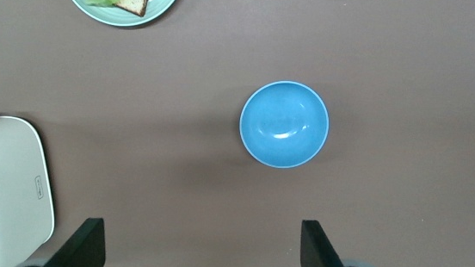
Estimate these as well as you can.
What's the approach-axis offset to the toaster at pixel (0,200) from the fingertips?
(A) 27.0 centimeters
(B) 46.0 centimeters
(A) 27.0 centimeters
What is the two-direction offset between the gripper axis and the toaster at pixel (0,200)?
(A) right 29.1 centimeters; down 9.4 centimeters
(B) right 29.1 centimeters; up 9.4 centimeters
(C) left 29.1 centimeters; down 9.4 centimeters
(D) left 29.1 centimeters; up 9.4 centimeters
(C) left 29.1 centimeters; down 9.4 centimeters
